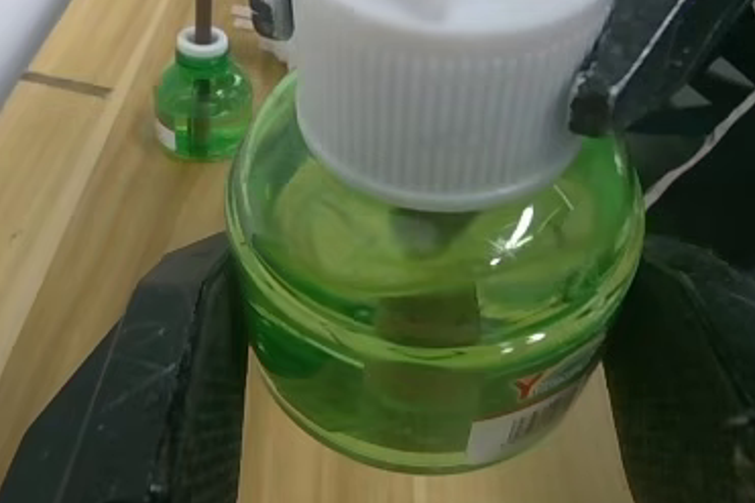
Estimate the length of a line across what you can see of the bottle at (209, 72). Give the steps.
Physical span ~ 3.3 cm
Endpoints: (165, 72), (243, 72)
Span in pixels = 243 - 165 = 78 px
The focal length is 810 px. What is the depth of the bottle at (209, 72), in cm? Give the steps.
Distance = focal length * physical span / span in pixels = 810 * 3.3 / 78 = 34.3 cm
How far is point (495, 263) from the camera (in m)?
0.07
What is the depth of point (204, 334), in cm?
7.3
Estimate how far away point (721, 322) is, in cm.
7.0
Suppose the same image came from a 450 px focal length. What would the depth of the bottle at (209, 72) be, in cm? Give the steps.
Distance = focal length * physical span / span in pixels = 450 * 3.3 / 78 = 19.0 cm
